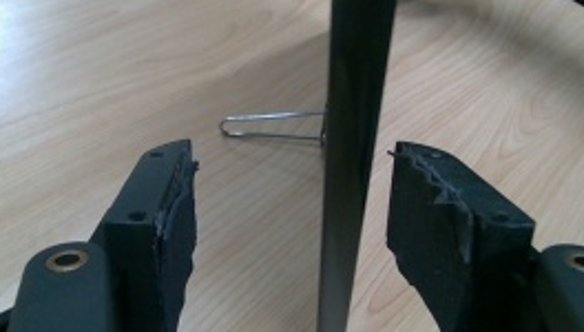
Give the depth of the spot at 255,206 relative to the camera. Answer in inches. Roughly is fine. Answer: Roughly 11 in
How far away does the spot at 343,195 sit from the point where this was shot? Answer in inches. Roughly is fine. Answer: Roughly 5 in
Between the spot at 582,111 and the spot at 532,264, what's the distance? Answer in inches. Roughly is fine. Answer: Roughly 18 in
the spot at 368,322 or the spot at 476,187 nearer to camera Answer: The spot at 476,187
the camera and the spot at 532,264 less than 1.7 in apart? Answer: No
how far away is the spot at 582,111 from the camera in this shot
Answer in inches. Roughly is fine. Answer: Roughly 18 in
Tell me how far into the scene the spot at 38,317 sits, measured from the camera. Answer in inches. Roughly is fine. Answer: Roughly 2 in
